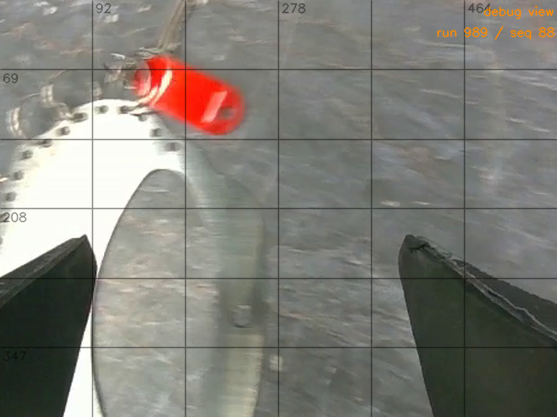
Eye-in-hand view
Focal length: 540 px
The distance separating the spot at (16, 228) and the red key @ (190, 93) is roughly 9.4cm.
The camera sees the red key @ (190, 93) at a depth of 22.7cm.
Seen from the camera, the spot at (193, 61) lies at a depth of 23.0cm.
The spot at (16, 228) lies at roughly 22.5cm from the camera.
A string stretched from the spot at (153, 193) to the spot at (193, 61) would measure 6.0cm.
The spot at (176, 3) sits 23.6cm from the camera.
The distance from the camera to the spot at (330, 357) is 20.5cm.
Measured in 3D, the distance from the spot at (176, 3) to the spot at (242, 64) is 4.4cm.
